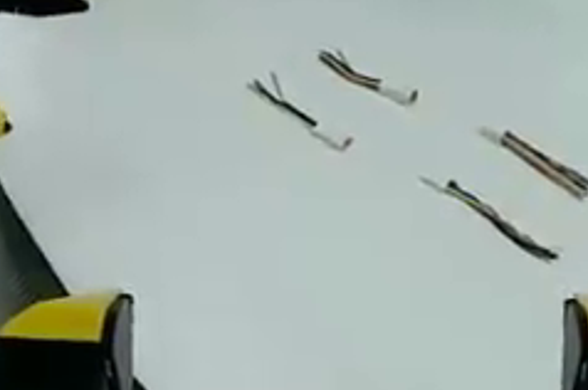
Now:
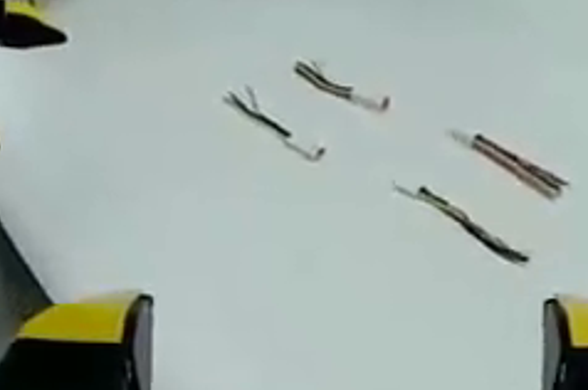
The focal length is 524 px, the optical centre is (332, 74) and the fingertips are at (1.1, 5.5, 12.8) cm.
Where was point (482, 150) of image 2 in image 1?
[511, 147]
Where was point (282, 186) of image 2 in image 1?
[305, 174]
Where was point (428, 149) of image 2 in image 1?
[457, 144]
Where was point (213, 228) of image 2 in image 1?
[234, 214]
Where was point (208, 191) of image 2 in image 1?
[230, 176]
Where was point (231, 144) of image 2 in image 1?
[253, 131]
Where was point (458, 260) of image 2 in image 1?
[482, 255]
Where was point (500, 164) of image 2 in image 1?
[529, 162]
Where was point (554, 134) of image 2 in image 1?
[581, 135]
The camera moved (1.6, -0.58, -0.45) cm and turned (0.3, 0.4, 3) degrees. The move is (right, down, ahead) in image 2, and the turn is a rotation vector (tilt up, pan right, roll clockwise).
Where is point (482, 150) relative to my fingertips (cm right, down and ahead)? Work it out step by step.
Same point in image 1: (511, 147)
Lens distortion: too large to triangulate
Depth ≈ 32.0 cm
Right of the camera ≈ 9.5 cm
Down from the camera ≈ 4.8 cm
Offset = (right, down, depth) - fingertips = (9.5, 4.8, 32.0) - (1.1, 5.5, 12.8) = (8.4, -0.7, 19.2) cm
Would closing now pinch that exact spot? no
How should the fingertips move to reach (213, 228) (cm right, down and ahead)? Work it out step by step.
Same point in image 1: (234, 214)
Lens distortion: too large to triangulate
Depth ≈ 29.2 cm
Right of the camera ≈ -7.0 cm
Down from the camera ≈ 9.0 cm
Offset = (right, down, depth) - fingertips = (-7.0, 9.0, 29.2) - (1.1, 5.5, 12.8) = (-8.1, 3.5, 16.4) cm
Would closing now pinch that exact spot? no
